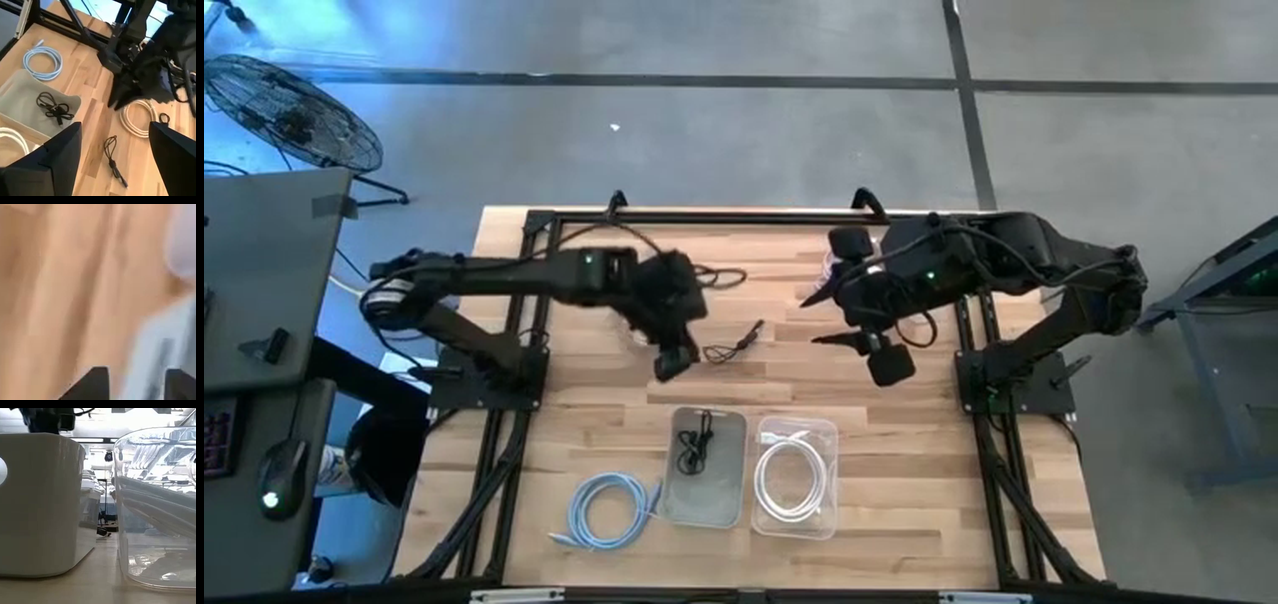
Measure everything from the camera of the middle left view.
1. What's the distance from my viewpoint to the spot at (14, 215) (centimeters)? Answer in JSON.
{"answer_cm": 28.4}
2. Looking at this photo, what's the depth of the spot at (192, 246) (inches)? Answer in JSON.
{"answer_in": 13.2}
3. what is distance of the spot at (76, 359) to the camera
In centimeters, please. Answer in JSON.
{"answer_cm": 28.4}
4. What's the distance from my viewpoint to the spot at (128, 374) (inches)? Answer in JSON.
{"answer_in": 11.6}
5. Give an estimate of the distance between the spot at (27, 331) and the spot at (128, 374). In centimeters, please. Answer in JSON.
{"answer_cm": 8.0}
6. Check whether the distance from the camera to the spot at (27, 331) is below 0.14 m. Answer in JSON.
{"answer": false}
